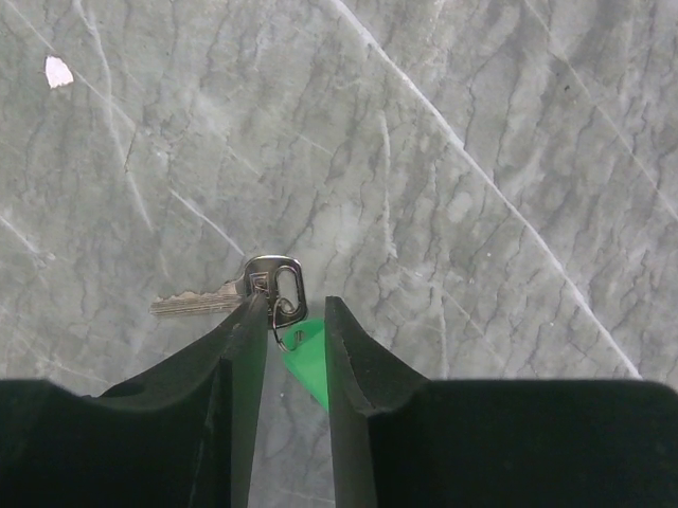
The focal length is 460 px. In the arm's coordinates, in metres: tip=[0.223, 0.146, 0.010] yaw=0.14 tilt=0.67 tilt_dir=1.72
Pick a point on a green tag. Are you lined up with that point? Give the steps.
Green tag: pixel (303, 339)
Going straight down, the gripper lands at: (293, 303)
Gap right in the picture ≈ 0.003 m
Gap up in the picture ≈ -0.012 m
Picture right, in the arm's axes = (cos(yaw), sin(yaw)) = (cos(0.14), sin(0.14)) = (0.990, 0.140)
Picture up, in the arm's axes = (-sin(yaw), cos(yaw)) = (-0.140, 0.990)
Move = gap right × picture right + gap up × picture up = 0.003 × (0.990, 0.140) + (-0.012) × (-0.140, 0.990) = (0.005, -0.011) m
Goal = tip + move = (0.223, 0.146) + (0.005, -0.011) = (0.228, 0.135) m
Distance to move = √(0.005² + (-0.011)²) = 0.012 m
Lined up (within 0.02 m)? 0.012 < 0.02, so yes
